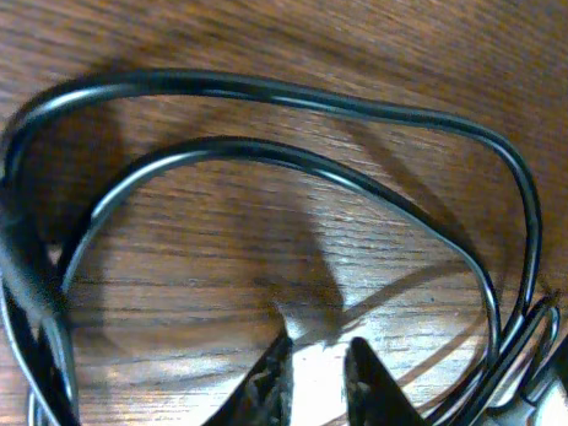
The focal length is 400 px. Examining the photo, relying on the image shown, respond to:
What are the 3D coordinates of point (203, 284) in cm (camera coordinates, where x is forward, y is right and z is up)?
(8.3, -1.6, -1.4)

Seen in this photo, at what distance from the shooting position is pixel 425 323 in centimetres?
10.6

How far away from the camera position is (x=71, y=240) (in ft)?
0.235

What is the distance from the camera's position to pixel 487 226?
97 millimetres

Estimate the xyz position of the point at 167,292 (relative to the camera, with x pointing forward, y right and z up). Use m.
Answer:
(0.081, -0.023, -0.016)

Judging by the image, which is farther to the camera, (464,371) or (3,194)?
(464,371)

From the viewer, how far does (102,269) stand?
7.6cm

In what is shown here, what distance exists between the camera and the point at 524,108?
3.35 inches

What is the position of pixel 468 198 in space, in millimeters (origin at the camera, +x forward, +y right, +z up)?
(92, 44, 4)

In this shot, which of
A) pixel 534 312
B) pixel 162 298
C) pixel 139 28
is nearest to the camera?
pixel 139 28

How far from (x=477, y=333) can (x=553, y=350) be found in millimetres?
39

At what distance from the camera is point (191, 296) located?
0.083m

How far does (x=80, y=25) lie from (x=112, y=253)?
0.037 meters

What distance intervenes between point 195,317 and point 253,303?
0.040ft

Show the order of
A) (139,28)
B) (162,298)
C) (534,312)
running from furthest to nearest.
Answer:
(534,312) → (162,298) → (139,28)

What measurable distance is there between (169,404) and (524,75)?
108 mm

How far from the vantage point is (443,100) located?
3.10 inches

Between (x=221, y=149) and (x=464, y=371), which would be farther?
(x=464, y=371)

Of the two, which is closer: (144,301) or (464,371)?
(144,301)

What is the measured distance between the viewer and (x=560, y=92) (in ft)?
0.281

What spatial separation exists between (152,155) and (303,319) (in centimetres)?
5.0

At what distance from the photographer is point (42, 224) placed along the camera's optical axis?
70 millimetres

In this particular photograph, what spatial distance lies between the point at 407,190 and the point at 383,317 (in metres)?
0.035
